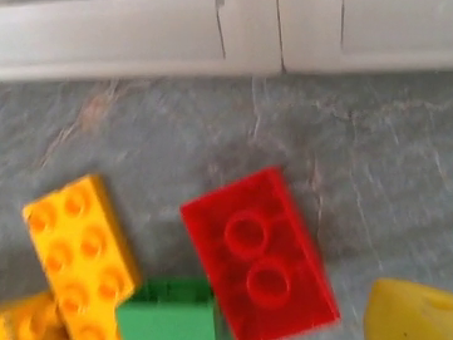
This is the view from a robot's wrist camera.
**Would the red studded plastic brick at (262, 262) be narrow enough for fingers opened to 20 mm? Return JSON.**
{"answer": false}

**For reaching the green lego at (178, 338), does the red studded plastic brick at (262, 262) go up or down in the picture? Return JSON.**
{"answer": "down"}

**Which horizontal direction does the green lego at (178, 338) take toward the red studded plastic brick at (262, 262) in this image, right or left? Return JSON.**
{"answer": "right"}

